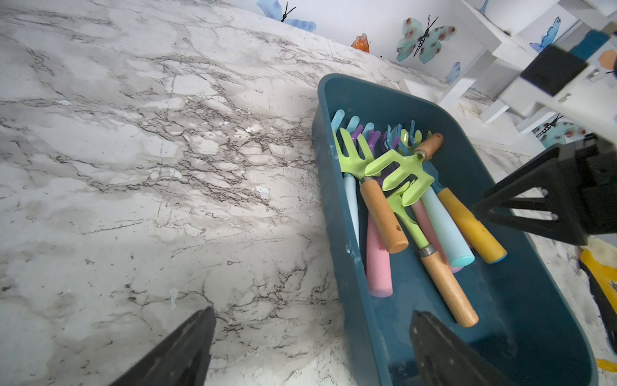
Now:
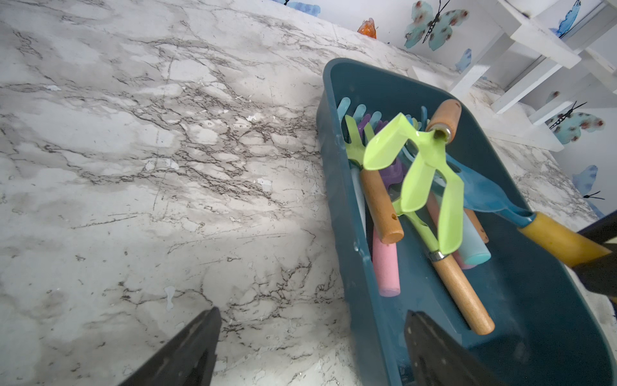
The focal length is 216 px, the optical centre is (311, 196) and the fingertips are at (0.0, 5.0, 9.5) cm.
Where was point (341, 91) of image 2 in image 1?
[335, 103]
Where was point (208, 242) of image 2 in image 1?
[209, 246]
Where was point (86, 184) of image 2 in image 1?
[95, 192]
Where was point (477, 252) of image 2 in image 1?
[462, 254]
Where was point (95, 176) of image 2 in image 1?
[104, 184]
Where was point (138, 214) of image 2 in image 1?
[144, 220]
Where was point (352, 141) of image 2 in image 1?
[347, 150]
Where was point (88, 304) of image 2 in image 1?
[97, 305]
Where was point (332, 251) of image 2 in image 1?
[327, 255]
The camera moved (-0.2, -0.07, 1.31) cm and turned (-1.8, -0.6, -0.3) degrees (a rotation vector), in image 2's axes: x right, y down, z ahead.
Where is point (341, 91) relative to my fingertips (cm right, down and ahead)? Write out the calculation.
Match in image 1: (335, 103)
Lens distortion: small
Corrected for the turn = (335, 103) rotated by (1.8, 0.6, 0.3) degrees = (338, 95)
Shift in y = 95 - 91 = 4 px, too small to triangulate
Depth by eye ≈ 28.5 cm
Right of the camera ≈ 4.0 cm
Down from the camera ≈ -13.0 cm
Offset = (right, down, depth) - fingertips = (4.0, -13.0, 28.5) - (0.0, 5.0, 9.5) = (4.0, -18.0, 19.0) cm
Is that point where the fingertips would close? no
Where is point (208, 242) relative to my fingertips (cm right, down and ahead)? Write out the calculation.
Match in image 1: (209, 246)
Lens distortion: small
Corrected for the turn = (209, 246) rotated by (1.8, 0.6, 0.3) degrees = (212, 238)
Shift in x = 212 - 208 = 4 px, too small to triangulate
Depth by eye ≈ 18.5 cm
Right of the camera ≈ -8.8 cm
Down from the camera ≈ 3.6 cm
Offset = (right, down, depth) - fingertips = (-8.8, 3.6, 18.5) - (0.0, 5.0, 9.5) = (-8.8, -1.4, 9.0) cm
Is that point where the fingertips would close? no
